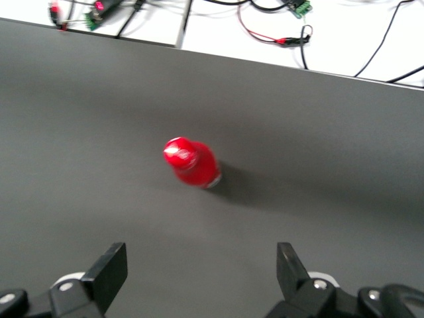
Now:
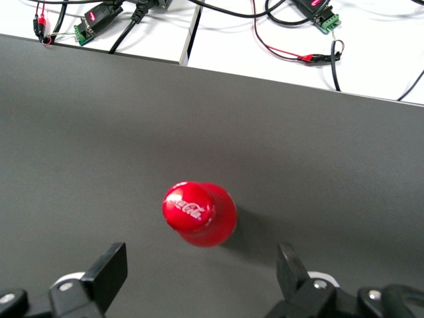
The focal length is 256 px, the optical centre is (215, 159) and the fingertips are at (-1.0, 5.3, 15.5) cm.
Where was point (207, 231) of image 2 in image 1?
[197, 179]
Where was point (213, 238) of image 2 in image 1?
[201, 183]
